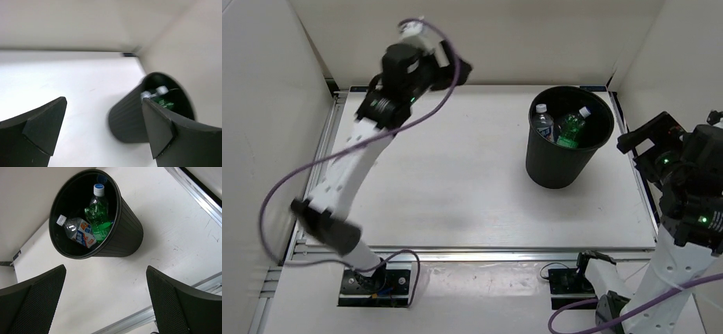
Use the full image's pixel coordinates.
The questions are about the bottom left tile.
Q: Operator question: is the green bottle near (97, 213) to the gripper's left in this view?
[A] Yes
[B] No
A: A
Q: Is the labelled bottle near (82, 234) still farther away than 50 centimeters along the line the tool tip is pointing?
[A] No
[B] Yes
A: A
Q: In the approach direction, what's the distance between the fingertips and the green bottle near (97, 213)?
[A] 24.9 centimeters
[B] 14.4 centimeters
A: A
Q: Which way should the end effector shift to line up with the labelled bottle near (82, 234), left or right?
[A] right
[B] left
A: B
